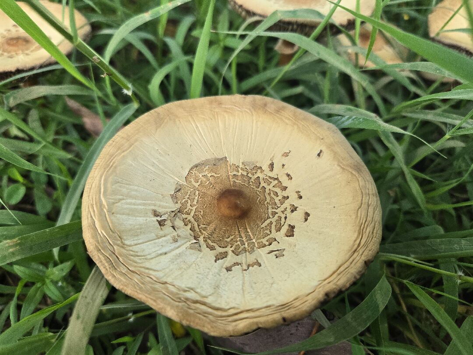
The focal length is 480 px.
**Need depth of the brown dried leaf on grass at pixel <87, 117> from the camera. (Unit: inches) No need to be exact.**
Around 11in.

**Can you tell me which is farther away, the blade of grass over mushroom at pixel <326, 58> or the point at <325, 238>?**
The blade of grass over mushroom at pixel <326, 58>.

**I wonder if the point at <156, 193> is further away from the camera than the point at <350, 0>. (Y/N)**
N.

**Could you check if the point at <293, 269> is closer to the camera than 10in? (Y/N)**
Y.

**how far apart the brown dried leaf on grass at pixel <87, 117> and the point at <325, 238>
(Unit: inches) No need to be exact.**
Around 6in.

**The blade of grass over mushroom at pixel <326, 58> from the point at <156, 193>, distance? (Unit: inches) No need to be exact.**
Around 4in.

